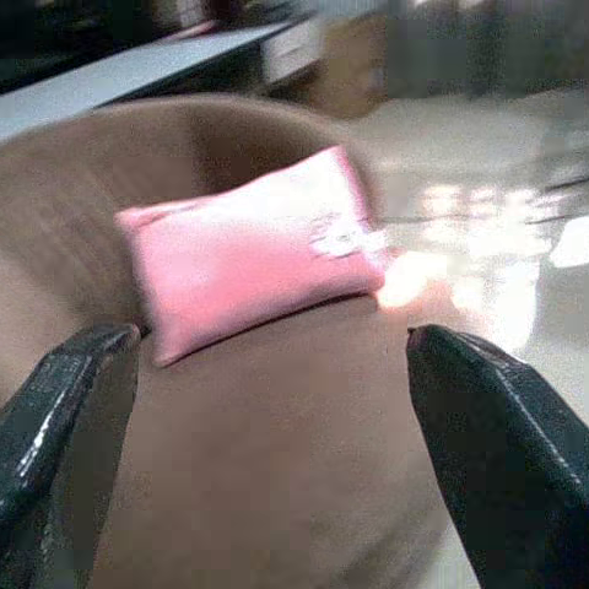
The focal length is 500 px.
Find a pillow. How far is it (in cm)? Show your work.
Location: (232, 260)
Edge pixels: (142, 288), (364, 221)
Span in pixels = sqrt((364 - 142)**2 + (288 - 221)**2) = 232 px
True span ~ 35.0 cm
Distance from the camera = focal length * true span / span in pixels = 500 * 35.0 / 232 = 75.4 cm
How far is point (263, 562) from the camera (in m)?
0.497
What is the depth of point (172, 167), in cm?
88.0
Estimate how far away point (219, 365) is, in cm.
71.3
